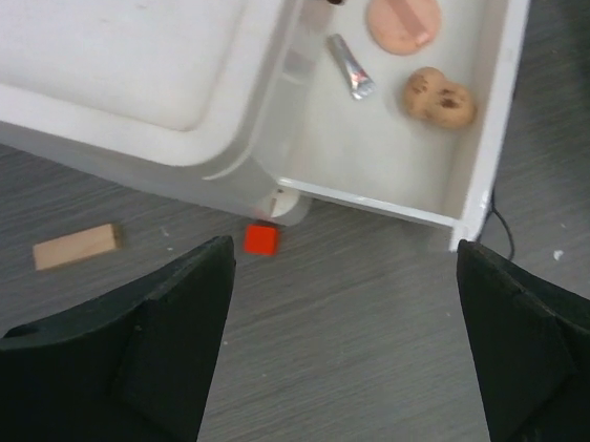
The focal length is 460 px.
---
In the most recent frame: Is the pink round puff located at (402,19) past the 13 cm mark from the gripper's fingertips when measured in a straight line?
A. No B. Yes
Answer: B
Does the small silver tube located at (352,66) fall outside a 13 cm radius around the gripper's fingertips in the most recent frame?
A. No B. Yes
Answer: B
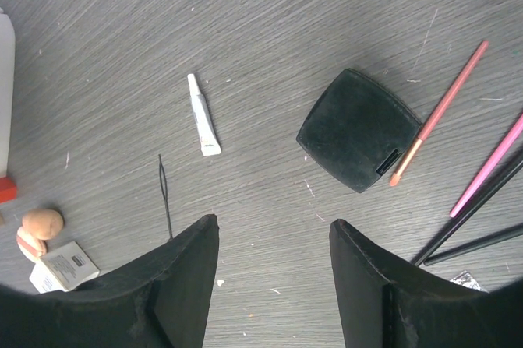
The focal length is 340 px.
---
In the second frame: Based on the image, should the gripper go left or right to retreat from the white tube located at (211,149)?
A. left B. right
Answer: B
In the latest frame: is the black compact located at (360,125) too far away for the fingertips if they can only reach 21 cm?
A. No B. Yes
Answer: A
